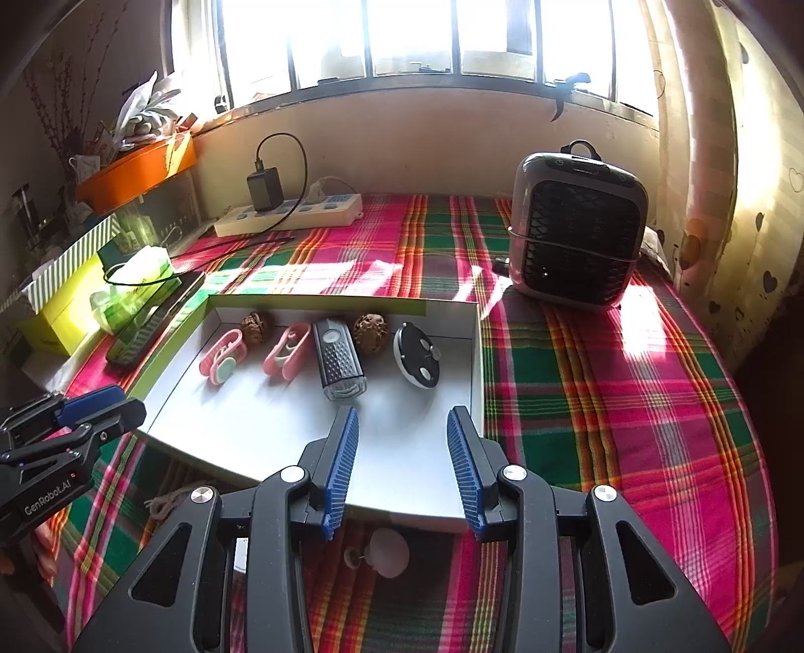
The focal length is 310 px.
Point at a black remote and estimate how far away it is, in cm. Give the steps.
Pixel: (337, 359)
Edge pixels: (318, 362), (357, 355)
Size in the image = sqrt((357 - 318)^2 + (362 - 355)^2) = 40 px
Real size: about 2.6 cm
Depth = focal length * real size / size in the image = 310 * 2.6 / 40 = 20.1 cm
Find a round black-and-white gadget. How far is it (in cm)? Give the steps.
Pixel: (416, 356)
Edge pixels: (398, 329), (435, 386)
Size in the image = sqrt((435 - 398)^2 + (386 - 329)^2) = 68 px
Real size: about 4.3 cm
Depth = focal length * real size / size in the image = 310 * 4.3 / 68 = 19.6 cm
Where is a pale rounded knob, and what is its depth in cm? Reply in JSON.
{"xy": [388, 552], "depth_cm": 11.5}
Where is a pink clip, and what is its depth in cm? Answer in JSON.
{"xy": [223, 354], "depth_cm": 21.4}
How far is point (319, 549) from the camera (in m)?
0.131
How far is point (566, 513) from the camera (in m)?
0.063
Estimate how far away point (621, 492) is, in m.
0.134
